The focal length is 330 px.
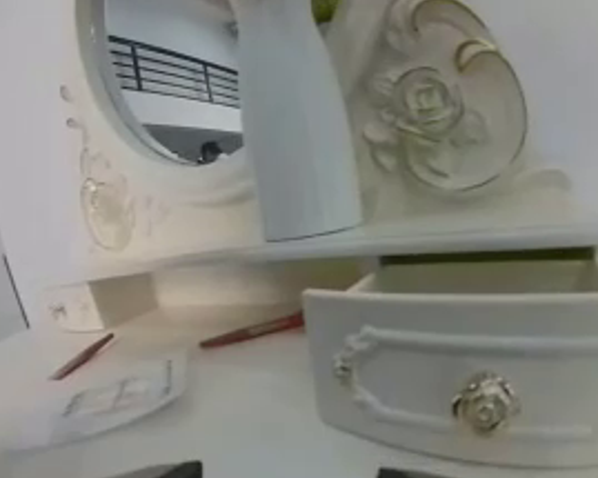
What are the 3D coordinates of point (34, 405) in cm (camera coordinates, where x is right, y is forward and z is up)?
(-24.0, 22.9, -13.8)

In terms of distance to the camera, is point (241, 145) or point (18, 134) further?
point (18, 134)

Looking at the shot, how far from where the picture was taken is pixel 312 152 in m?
0.25

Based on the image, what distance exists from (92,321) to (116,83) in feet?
1.24

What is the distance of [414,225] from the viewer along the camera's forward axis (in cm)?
24.3

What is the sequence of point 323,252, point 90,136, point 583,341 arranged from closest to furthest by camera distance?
point 583,341 → point 323,252 → point 90,136

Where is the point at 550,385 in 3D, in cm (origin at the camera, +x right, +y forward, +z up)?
(9.3, 9.8, -5.0)

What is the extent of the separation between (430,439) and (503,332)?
0.204ft

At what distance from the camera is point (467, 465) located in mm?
118

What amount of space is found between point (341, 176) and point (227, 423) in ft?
0.65

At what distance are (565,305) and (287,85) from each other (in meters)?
0.23

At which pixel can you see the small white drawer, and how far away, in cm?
(499,370), 10.8 cm

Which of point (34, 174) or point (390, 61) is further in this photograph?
point (34, 174)

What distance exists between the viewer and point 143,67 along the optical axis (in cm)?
47.5

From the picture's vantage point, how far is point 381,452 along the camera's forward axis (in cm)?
13.8

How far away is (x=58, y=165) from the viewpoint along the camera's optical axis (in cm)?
58.9

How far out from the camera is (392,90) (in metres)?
0.30

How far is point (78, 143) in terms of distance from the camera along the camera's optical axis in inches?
20.94
